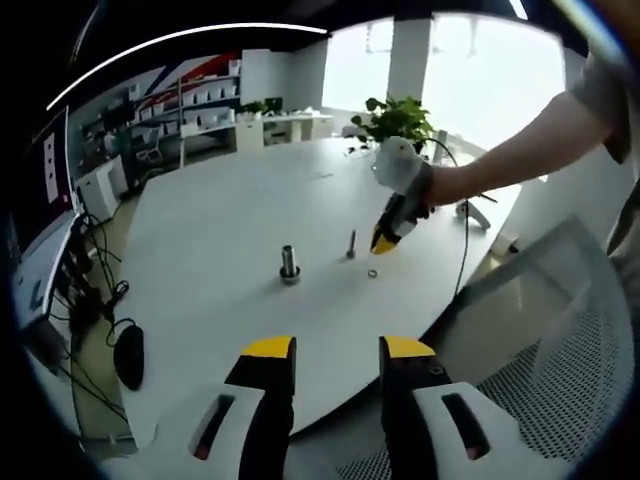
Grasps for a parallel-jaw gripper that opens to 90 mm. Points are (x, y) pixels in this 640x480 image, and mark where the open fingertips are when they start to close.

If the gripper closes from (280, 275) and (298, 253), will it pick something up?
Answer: Yes

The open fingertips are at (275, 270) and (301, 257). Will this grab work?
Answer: Yes

